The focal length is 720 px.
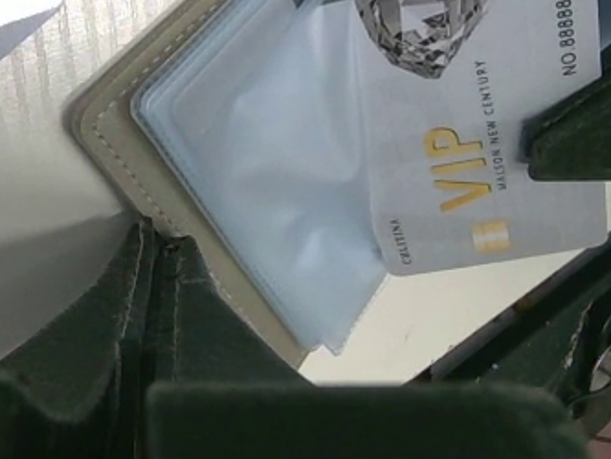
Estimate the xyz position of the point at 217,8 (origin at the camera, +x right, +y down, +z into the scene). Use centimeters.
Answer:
(-1.7, -4.2, 13.2)

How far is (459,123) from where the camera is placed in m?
0.160

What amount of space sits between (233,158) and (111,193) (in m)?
0.026

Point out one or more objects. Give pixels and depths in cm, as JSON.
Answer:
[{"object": "VIP card", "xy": [470, 107], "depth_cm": 15.7}, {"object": "blue sleeve", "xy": [259, 171], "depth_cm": 15.0}, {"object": "open card holder", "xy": [107, 138], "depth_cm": 12.8}]

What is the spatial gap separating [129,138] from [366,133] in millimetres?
56

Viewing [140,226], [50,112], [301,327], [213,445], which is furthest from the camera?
[301,327]

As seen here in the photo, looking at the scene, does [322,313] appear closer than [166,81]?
No

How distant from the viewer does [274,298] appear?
0.171 meters

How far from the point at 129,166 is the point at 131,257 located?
20 mm

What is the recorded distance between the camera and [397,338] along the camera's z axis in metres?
0.243

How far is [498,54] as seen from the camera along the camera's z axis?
0.148 metres

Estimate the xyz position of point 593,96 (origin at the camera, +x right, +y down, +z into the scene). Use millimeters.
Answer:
(58, -27, 153)

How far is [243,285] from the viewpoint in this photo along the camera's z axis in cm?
16.5

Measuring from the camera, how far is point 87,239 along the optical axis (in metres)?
0.139

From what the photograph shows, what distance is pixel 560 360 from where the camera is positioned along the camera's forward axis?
0.364 m

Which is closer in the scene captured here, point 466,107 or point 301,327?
point 466,107

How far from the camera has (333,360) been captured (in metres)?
0.221

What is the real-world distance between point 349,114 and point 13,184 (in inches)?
2.84
